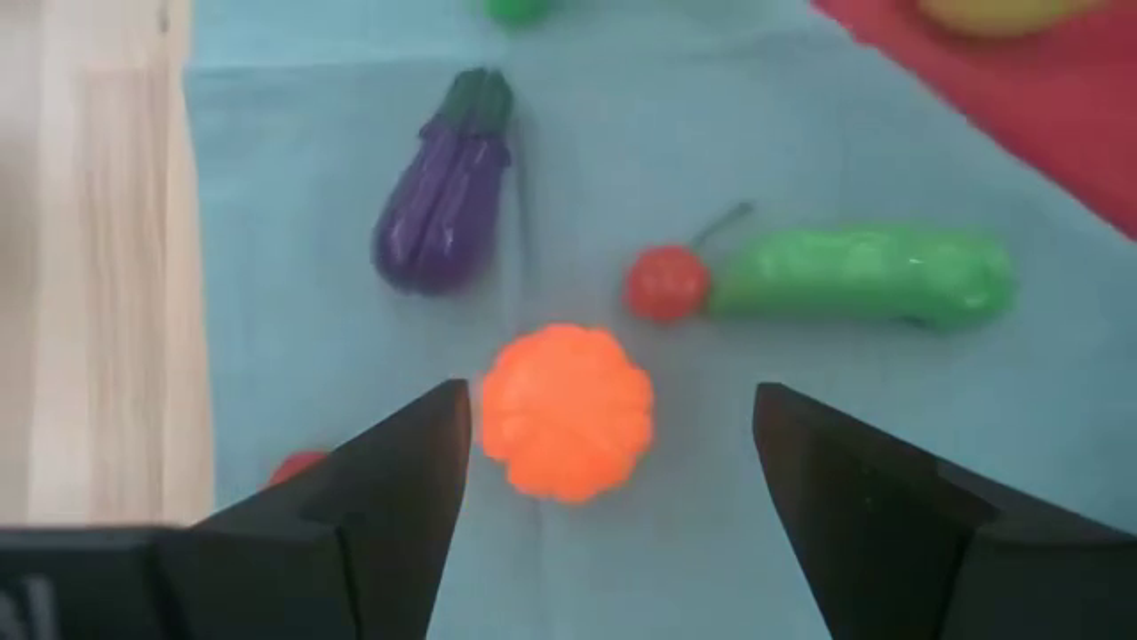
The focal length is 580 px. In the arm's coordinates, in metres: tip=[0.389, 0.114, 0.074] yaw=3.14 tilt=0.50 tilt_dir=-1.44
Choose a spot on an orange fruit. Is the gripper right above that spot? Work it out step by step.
Orange fruit: pixel (567, 409)
Going straight down, the gripper lands at: (622, 412)
Gap right in the image ~ -0.014 m
Gap up in the image ~ 0.001 m
Image right, in the arm's axes = (cos(yaw), sin(yaw)) = (cos(3.14), sin(3.14)) = (-1.000, 0.002)
Image up, in the arm's axes = (-sin(yaw), cos(yaw)) = (-0.002, -1.000)
Move = gap right * image right + gap up * image up = -0.014 * (-1.000, 0.002) + 0.001 * (-0.002, -1.000) = (0.014, -0.001) m
New position = tip + move = (0.389, 0.114) + (0.014, -0.001) = (0.403, 0.113) m
Distance to move = sqrt(0.014**2 + (-0.001)**2) = 0.014 m
Lined up (within 0.02 m)? 0.014 < 0.02, so yes
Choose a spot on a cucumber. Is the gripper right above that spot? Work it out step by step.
Cucumber: pixel (860, 276)
Going straight down, the gripper lands at: (622, 412)
Gap right in the image ~ 0.069 m
Gap up in the image ~ 0.038 m
Image right, in the arm's axes = (cos(yaw), sin(yaw)) = (cos(3.14), sin(3.14)) = (-1.000, 0.002)
Image up, in the arm's axes = (-sin(yaw), cos(yaw)) = (-0.002, -1.000)
Move = gap right * image right + gap up * image up = 0.069 * (-1.000, 0.002) + 0.038 * (-0.002, -1.000) = (-0.069, -0.038) m
New position = tip + move = (0.389, 0.114) + (-0.069, -0.038) = (0.320, 0.076) m
Distance to move = sqrt((-0.069)**2 + (-0.038)**2) = 0.079 m
Lined up (within 0.02 m)? 0.079 >= 0.02, so no
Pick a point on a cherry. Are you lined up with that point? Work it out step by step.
Cherry: pixel (667, 281)
Going straight down, the gripper lands at: (622, 412)
Gap right in the image ~ 0.014 m
Gap up in the image ~ 0.038 m
Image right, in the arm's axes = (cos(yaw), sin(yaw)) = (cos(3.14), sin(3.14)) = (-1.000, 0.002)
Image up, in the arm's axes = (-sin(yaw), cos(yaw)) = (-0.002, -1.000)
Move = gap right * image right + gap up * image up = 0.014 * (-1.000, 0.002) + 0.038 * (-0.002, -1.000) = (-0.014, -0.038) m
New position = tip + move = (0.389, 0.114) + (-0.014, -0.038) = (0.375, 0.076) m
Distance to move = sqrt((-0.014)**2 + (-0.038)**2) = 0.040 m
Lined up (within 0.02 m)? 0.040 >= 0.02, so no
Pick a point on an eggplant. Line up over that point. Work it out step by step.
Eggplant: pixel (441, 182)
Going straight down, the gripper lands at: (622, 412)
Gap right in the image ~ -0.051 m
Gap up in the image ~ 0.066 m
Image right, in the arm's axes = (cos(yaw), sin(yaw)) = (cos(3.14), sin(3.14)) = (-1.000, 0.002)
Image up, in the arm's axes = (-sin(yaw), cos(yaw)) = (-0.002, -1.000)
Move = gap right * image right + gap up * image up = -0.051 * (-1.000, 0.002) + 0.066 * (-0.002, -1.000) = (0.051, -0.066) m
New position = tip + move = (0.389, 0.114) + (0.051, -0.066) = (0.440, 0.048) m
Distance to move = sqrt(0.051**2 + (-0.066)**2) = 0.083 m
Lined up before the move (within 0.02 m)? 0.083 >= 0.02, so no
